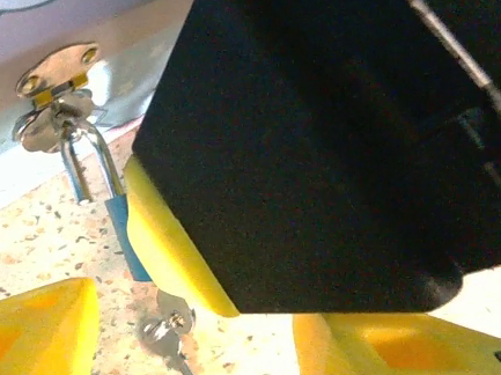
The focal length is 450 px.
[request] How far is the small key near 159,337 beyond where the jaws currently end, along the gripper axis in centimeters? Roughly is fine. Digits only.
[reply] 3
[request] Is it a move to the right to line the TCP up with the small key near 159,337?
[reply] Nope
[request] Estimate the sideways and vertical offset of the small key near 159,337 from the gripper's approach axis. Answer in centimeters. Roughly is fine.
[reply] left by 1, down by 5
